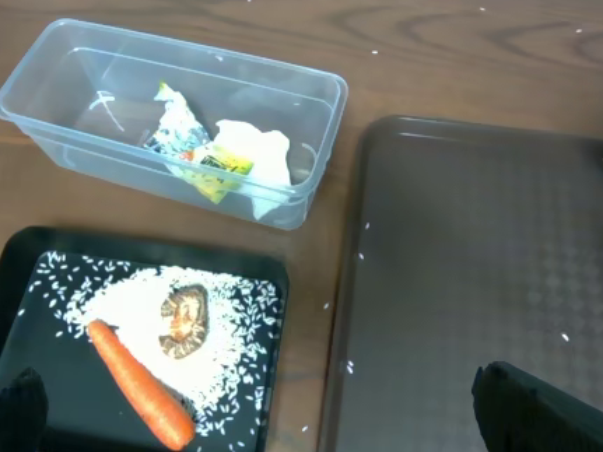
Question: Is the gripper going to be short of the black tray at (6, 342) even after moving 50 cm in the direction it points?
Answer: No.

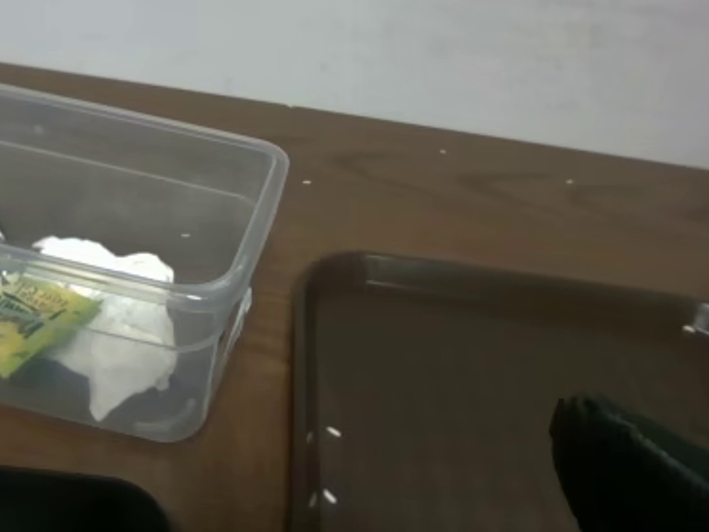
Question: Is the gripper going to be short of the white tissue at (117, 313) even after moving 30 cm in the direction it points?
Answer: No.

